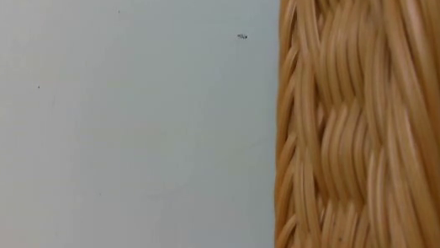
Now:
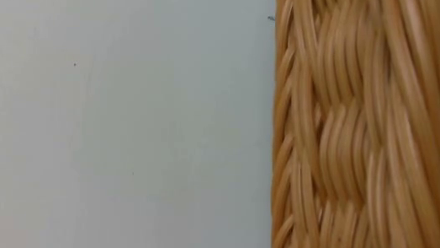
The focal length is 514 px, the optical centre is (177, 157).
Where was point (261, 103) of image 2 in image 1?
[233, 121]
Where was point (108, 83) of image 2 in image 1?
[75, 105]
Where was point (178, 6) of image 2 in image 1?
[146, 27]
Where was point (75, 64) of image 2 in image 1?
[40, 87]
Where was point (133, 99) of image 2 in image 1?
[100, 121]
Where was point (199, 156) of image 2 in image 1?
[170, 176]
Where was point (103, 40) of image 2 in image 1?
[69, 62]
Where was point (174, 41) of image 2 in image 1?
[142, 62]
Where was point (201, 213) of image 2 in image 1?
[172, 234]
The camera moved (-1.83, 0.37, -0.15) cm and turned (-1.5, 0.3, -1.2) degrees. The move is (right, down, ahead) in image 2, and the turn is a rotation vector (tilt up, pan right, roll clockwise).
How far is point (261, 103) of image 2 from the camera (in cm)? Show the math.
Match in image 1: (233, 121)
Lens distortion: small
With the camera's turn undone = (233, 121) rotated by (1.5, -0.3, 1.2) degrees = (231, 109)
Shift in x = 231 − 261 = -30 px
Pixels from centre = 231 − 177 = 54 px
Depth = (focal length × move right − pixels from centre × move ahead) ÷ shift = (514 × (-1.83) − 54 × (-0.15)) ÷ (-30) = (-940.62 − (-8.1)) ÷ (-30) = -932.52 ÷ (-30) = 31.1 cm
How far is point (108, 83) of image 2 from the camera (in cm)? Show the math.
Match in image 1: (75, 105)
Lens distortion: small
With the camera's turn undone = (75, 105) rotated by (1.5, -0.3, 1.2) degrees = (73, 89)
Shift in x = 73 − 108 = -35 px
Pixels from centre = 73 − 177 = -104 px
Depth = (focal length × move right − pixels from centre × move ahead) ÷ shift = (514 × (-1.83) − (-104) × (-0.15)) ÷ (-35) = (-940.62 − 15.6) ÷ (-35) = -956.22 ÷ (-35) = 27.3 cm
